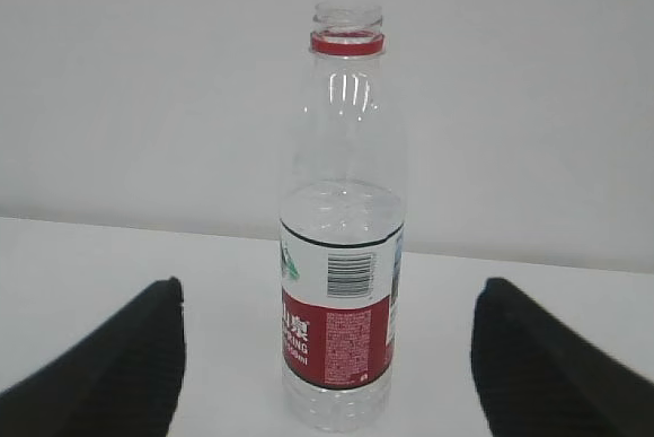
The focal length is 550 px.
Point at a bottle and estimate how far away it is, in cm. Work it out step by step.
Pixel: (344, 162)
Edge pixels: (279, 215), (402, 220)
Size in the image = sqrt((402 - 279)^2 + (220 - 215)^2) = 123 px
Actual size: about 5.8 cm
Depth = focal length * actual size / size in the image = 550 * 5.8 / 123 = 25.9 cm
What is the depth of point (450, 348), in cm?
37.0
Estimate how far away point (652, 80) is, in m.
0.403
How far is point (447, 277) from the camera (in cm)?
44.1
